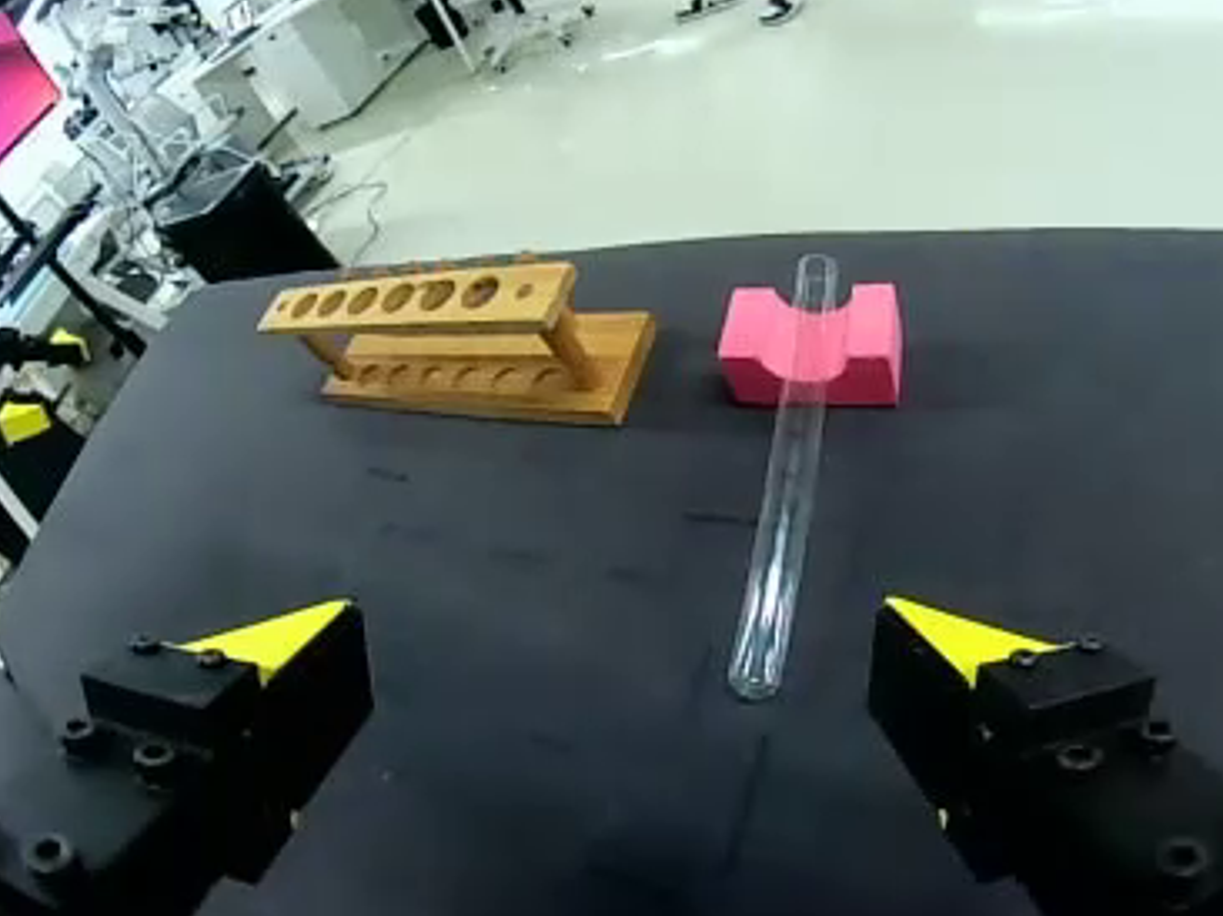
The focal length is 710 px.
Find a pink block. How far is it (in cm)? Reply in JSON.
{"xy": [863, 335], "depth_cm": 29.3}
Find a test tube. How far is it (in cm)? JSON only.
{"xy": [796, 436], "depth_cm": 31.3}
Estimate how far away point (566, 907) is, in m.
0.214
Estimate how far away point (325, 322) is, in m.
0.382
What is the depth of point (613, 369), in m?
0.374
